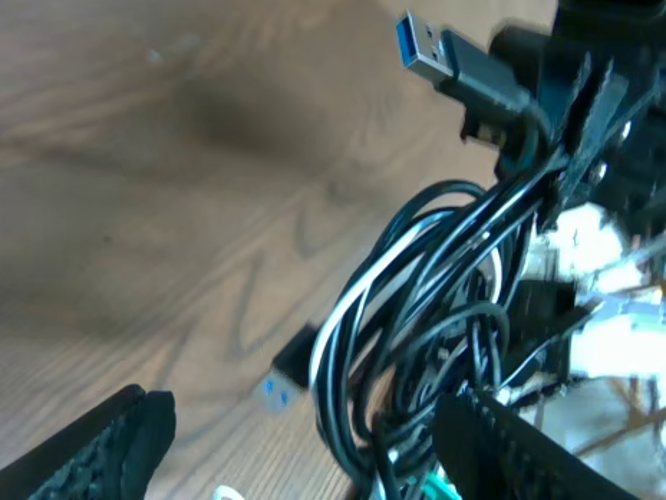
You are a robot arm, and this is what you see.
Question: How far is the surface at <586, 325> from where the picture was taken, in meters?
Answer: 0.385 meters

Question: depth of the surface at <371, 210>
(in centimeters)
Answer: 59.1 centimeters

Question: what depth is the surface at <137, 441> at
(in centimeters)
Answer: 8.8 centimeters

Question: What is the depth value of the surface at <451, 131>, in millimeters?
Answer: 829 millimeters

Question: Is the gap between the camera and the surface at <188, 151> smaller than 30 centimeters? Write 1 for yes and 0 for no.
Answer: 0

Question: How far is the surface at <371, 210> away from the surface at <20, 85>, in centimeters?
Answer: 38.8 centimeters

